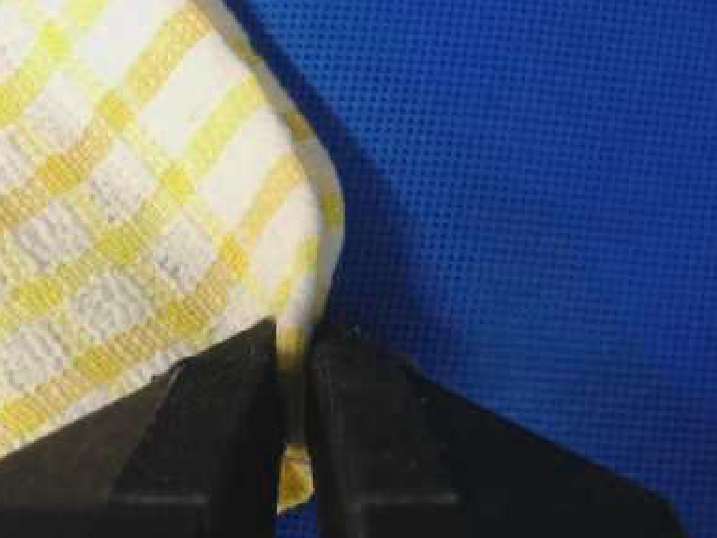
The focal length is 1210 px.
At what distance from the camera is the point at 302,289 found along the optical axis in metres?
0.162

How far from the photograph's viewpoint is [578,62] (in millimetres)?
177

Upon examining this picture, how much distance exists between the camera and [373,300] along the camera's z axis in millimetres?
169

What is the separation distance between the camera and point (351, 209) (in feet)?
0.566

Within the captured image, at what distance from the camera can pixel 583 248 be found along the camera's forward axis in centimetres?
17.0

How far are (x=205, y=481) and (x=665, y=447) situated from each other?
0.296ft

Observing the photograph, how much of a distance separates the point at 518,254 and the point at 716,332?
1.13 inches

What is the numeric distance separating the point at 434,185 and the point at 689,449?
1.98 inches

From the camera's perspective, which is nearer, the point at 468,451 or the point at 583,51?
the point at 468,451

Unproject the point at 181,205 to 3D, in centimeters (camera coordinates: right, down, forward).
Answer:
(-2.5, -0.9, 17.3)

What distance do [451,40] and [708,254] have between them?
0.156 feet

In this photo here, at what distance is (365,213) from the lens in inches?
6.77

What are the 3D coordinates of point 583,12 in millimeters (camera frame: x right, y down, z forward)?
(33, -37, 179)

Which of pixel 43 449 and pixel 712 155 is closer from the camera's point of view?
pixel 43 449

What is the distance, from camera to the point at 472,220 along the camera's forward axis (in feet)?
0.567

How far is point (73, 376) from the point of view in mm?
169

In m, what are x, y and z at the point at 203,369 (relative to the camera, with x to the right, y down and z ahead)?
(-0.017, 0.011, 0.132)

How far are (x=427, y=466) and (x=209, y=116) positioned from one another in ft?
0.296

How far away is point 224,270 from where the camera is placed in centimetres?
17.1

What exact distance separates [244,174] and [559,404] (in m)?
0.054

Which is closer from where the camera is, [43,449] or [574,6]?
[43,449]
